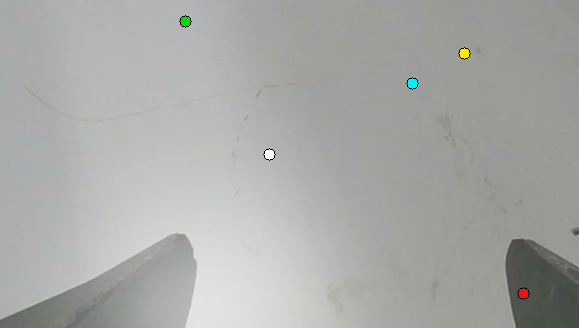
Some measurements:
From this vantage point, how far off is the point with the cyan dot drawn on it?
41 centimeters
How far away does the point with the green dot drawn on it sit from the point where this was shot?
39 centimeters
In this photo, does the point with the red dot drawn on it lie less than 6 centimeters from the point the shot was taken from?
nope
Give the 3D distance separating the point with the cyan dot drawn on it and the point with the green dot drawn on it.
16 centimeters
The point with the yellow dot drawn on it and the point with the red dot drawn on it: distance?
34 centimeters
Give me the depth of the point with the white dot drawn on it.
38 centimeters
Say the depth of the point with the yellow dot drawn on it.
43 centimeters
